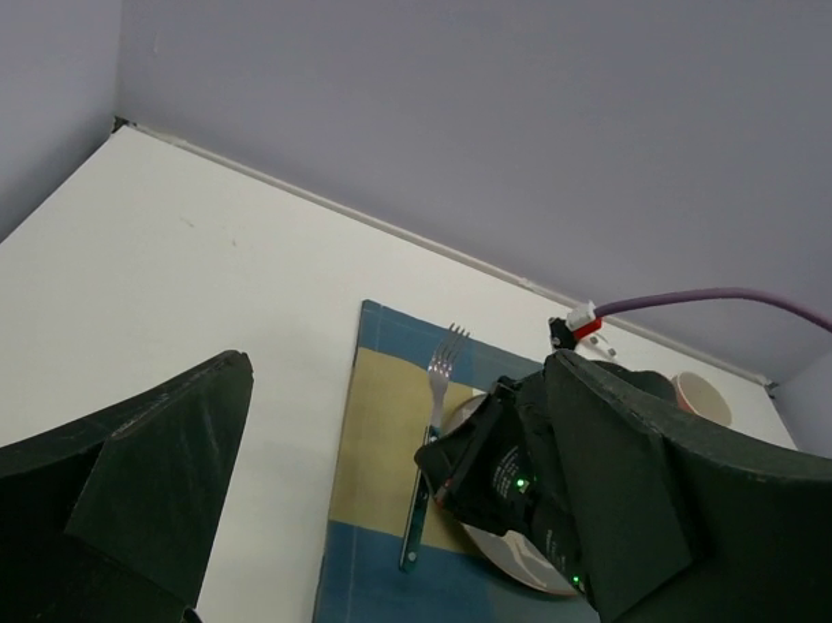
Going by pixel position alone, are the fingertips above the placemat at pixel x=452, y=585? Yes.
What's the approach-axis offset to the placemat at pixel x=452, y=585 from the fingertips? Only counting the approach direction, the placemat is forward of the fingertip plane by 0.5 inches.
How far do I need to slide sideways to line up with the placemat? The left/right displacement of the placemat relative to the tool tip is 1.3 inches to the right.
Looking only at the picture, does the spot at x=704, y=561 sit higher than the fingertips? No.
